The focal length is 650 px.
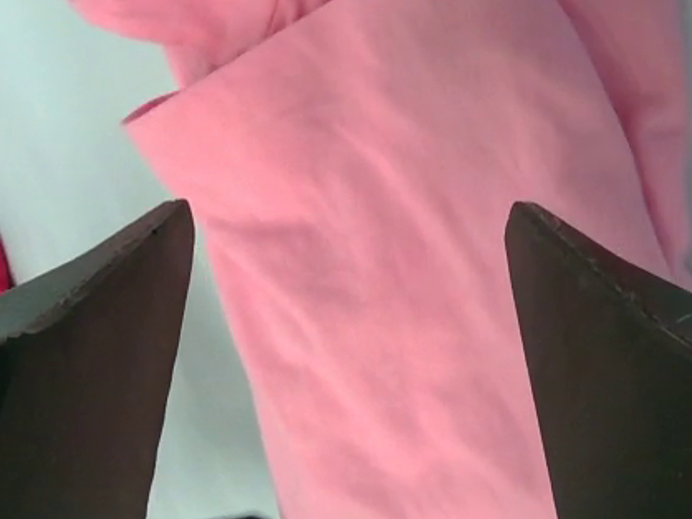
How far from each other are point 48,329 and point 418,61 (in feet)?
0.462

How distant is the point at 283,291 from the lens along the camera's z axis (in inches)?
9.12

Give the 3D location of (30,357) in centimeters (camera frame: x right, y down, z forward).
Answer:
(-3.6, 1.1, 7.5)

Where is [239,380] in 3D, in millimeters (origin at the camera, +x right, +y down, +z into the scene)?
(-52, 59, 317)

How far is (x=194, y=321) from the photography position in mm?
326

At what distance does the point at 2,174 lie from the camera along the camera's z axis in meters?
0.423

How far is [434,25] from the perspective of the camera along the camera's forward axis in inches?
7.19

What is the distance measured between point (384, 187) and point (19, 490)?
149mm

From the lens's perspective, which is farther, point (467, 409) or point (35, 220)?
point (35, 220)

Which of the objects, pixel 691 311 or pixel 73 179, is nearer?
pixel 691 311

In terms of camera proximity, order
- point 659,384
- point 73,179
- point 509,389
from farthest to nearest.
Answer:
point 73,179
point 509,389
point 659,384

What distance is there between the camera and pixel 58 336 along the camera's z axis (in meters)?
0.081

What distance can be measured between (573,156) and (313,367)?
12.0cm

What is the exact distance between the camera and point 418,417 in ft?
0.746

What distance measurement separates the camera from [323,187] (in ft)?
0.695

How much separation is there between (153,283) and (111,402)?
0.073ft

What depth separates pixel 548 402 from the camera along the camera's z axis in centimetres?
11.8

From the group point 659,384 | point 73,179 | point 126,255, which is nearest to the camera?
point 659,384

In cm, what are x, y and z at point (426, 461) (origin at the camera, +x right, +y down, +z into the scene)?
(2.8, 7.1, 23.1)

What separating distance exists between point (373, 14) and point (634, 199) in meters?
0.091

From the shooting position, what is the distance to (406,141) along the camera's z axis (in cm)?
19.8

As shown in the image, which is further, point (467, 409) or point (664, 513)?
point (467, 409)

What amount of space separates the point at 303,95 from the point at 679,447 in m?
0.157
